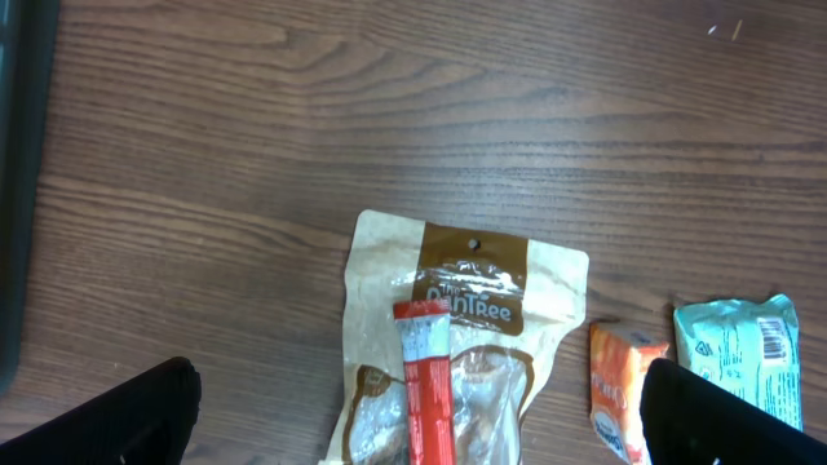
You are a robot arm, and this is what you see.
Input: how far in front of the tool tip is the snack bag near (507, 278), along the approach
Measure in centimeters.
Output: 15.5cm
Input: The snack bag near (507, 278) sits on which side of the fingers, left or right?
Output: Right
